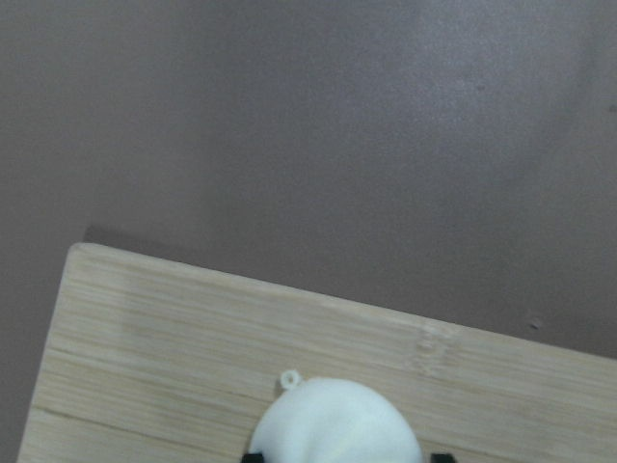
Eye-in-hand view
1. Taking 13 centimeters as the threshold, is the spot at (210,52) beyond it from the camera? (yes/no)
Yes.
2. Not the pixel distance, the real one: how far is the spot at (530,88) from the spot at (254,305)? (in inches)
Approx. 5.7 inches.
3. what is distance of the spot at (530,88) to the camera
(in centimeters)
Approx. 18.8 centimeters.
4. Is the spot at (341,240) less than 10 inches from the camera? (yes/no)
Yes.
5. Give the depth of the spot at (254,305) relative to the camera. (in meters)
Approx. 0.170 meters.
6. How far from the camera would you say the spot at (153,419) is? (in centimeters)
Approx. 16.8 centimeters.
